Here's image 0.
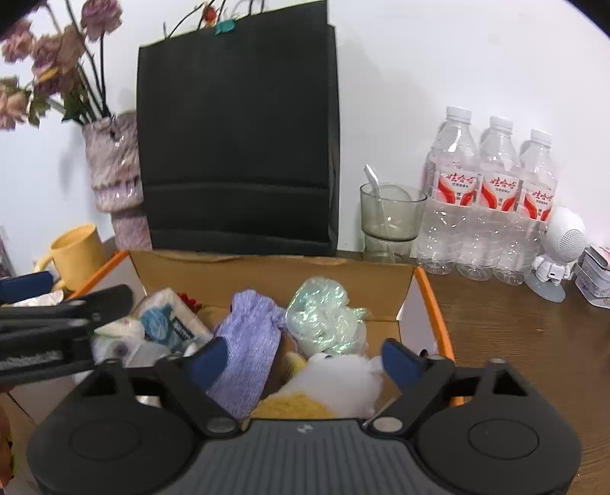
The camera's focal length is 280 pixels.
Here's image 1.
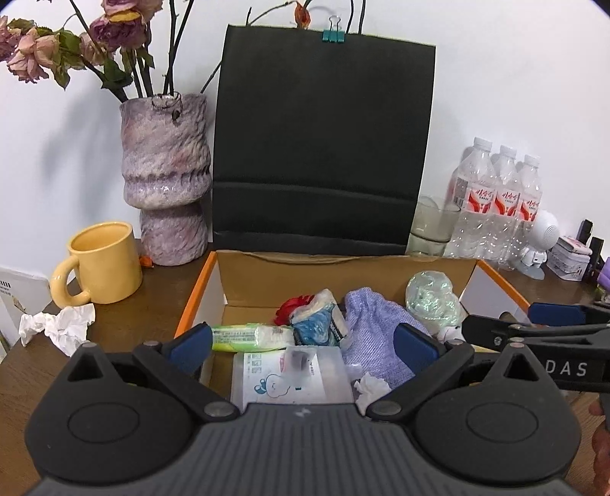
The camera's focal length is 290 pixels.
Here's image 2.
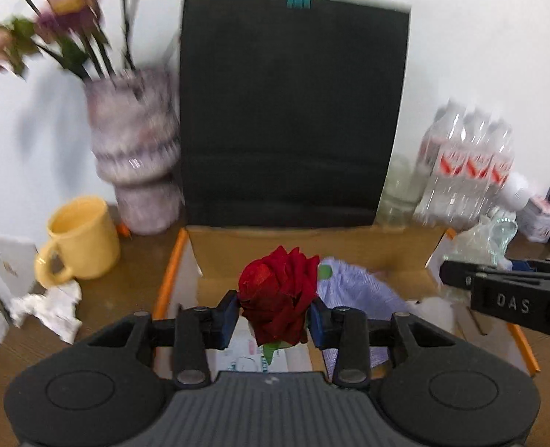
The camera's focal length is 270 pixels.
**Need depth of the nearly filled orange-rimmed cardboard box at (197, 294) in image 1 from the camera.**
It's 220 mm away.

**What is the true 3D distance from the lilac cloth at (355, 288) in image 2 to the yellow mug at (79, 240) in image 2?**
Roughly 326 mm in a straight line.

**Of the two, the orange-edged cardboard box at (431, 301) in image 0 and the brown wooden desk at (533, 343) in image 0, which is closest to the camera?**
The orange-edged cardboard box, it seems.

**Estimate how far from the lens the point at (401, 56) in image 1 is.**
It's roughly 256 mm from the lens.

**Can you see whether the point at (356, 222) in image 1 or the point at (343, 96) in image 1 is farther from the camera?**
That would be the point at (356, 222) in image 1.

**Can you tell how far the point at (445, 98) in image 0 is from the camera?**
That's 285 mm.

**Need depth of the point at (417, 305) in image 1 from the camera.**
283 mm from the camera.

